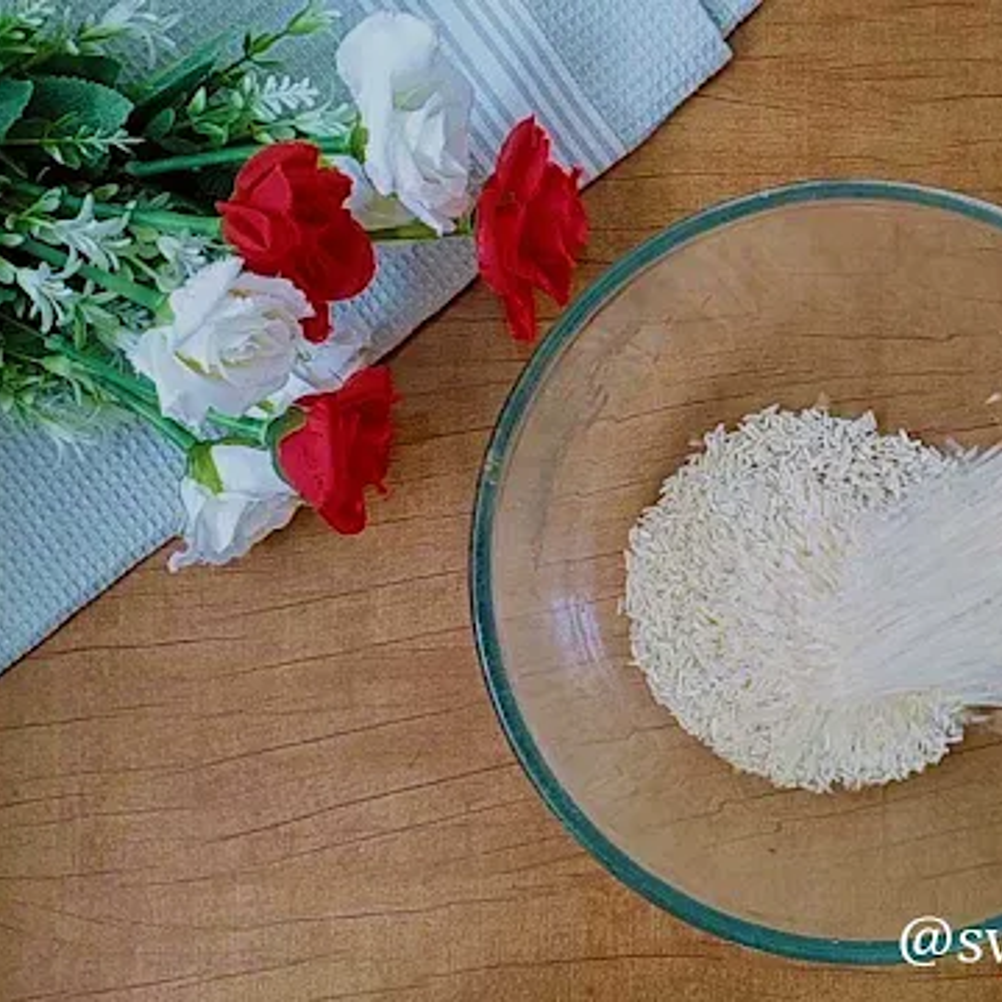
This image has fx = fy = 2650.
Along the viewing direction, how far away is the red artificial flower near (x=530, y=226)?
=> about 707 mm
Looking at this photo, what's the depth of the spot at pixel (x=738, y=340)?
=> about 784 mm
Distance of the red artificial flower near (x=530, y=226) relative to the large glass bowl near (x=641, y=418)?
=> about 95 mm
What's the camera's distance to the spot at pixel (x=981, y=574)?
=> about 704 mm
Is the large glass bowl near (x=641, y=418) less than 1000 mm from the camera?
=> yes
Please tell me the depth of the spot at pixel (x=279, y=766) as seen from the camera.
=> about 773 mm
